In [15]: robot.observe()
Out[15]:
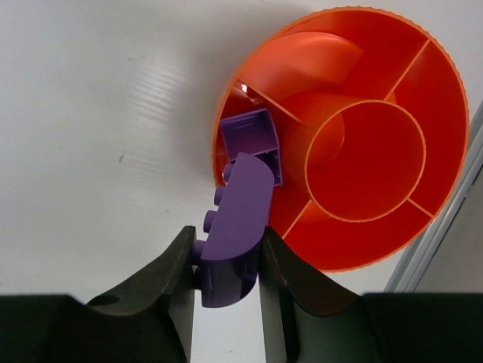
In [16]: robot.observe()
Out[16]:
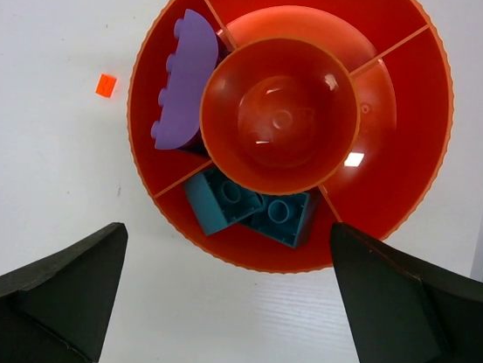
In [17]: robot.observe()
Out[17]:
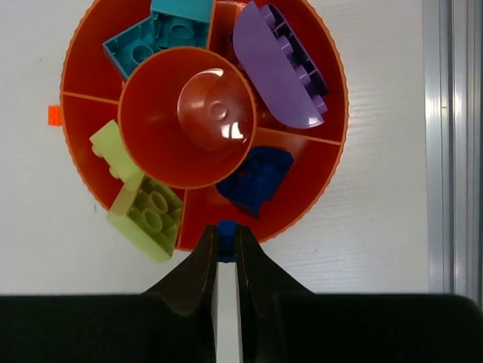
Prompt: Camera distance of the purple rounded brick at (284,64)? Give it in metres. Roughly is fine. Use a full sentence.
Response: From the viewpoint of this photo, the purple rounded brick at (284,64) is 0.16 metres away.

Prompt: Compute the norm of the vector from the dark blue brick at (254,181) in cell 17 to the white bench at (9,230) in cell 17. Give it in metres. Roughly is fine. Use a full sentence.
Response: Taking depth into account, the dark blue brick at (254,181) in cell 17 and the white bench at (9,230) in cell 17 are 0.24 metres apart.

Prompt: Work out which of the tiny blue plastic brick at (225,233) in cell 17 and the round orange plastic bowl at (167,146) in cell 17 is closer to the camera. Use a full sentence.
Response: Between the tiny blue plastic brick at (225,233) in cell 17 and the round orange plastic bowl at (167,146) in cell 17, the one closer to the camera is the tiny blue plastic brick.

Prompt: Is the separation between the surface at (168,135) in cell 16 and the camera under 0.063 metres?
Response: No.

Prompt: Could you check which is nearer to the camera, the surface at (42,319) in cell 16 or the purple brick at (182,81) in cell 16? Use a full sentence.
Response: Of the surface at (42,319) in cell 16 and the purple brick at (182,81) in cell 16, nearest the camera position is the surface at (42,319) in cell 16.

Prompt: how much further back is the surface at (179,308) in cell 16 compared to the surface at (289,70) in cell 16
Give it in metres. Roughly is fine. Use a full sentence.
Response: From the viewpoint, the surface at (179,308) in cell 16 is farther than the surface at (289,70) in cell 16 by approximately 0.09 metres.

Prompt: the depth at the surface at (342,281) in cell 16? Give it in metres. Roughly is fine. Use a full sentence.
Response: Seen from the camera, the surface at (342,281) in cell 16 lies at a depth of 0.14 metres.

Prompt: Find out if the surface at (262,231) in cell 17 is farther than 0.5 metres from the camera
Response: No.

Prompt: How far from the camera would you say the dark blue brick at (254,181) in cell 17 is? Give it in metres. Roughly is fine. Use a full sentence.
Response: The z-distance from the camera to the dark blue brick at (254,181) in cell 17 is 0.21 metres.

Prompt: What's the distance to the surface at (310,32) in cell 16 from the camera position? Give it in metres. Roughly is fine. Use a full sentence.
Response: Looking through the camera, the surface at (310,32) in cell 16 is about 0.21 metres away.

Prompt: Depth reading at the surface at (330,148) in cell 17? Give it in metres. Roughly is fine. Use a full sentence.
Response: Relative to the camera, the surface at (330,148) in cell 17 sits at a depth of 0.18 metres.

